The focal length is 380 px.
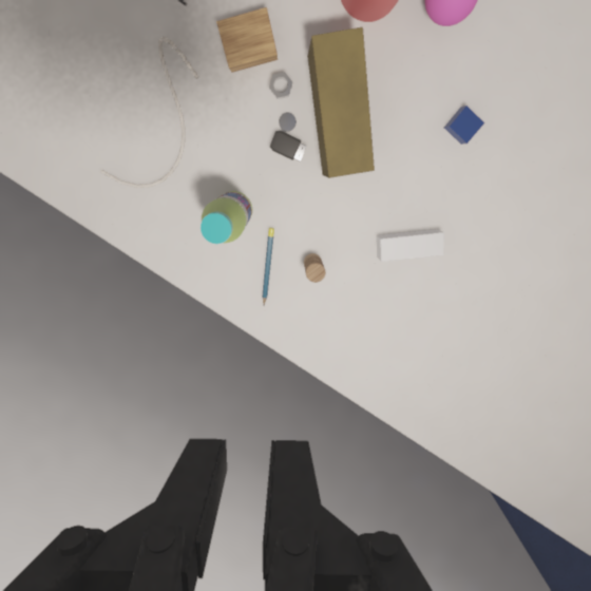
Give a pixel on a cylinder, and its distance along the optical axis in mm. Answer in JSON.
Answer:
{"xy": [313, 268], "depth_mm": 489}

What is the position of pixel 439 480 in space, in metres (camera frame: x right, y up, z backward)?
(0.412, -0.530, -1.086)

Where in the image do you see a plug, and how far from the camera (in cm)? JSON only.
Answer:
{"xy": [287, 146], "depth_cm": 48.0}

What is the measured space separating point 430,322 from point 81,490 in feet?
1.667

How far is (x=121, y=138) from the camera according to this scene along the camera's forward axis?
1.581 feet

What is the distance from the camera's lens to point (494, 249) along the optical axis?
0.544m

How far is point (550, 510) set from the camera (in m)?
0.720

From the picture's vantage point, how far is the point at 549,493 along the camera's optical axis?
705 mm

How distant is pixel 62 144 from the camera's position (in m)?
0.482

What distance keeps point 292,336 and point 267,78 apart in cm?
34.9

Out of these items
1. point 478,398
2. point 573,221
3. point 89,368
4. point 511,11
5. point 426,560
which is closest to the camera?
point 511,11

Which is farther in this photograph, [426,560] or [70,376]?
[426,560]

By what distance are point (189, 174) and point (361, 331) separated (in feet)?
1.093

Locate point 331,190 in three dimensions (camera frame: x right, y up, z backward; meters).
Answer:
(0.049, 0.141, -0.511)

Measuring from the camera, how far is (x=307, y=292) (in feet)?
1.834

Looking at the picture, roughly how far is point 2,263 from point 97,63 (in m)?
0.403

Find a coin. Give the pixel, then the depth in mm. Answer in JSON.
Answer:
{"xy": [287, 121], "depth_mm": 479}

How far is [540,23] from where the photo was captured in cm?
45.2

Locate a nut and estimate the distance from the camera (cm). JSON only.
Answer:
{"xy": [286, 79], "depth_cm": 45.3}

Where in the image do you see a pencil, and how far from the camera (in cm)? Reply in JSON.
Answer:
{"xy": [267, 264], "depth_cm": 53.5}

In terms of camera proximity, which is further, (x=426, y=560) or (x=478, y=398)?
(x=426, y=560)

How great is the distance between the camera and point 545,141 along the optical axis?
49.7 centimetres

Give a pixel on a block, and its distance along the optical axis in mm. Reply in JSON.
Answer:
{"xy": [341, 102], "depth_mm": 401}
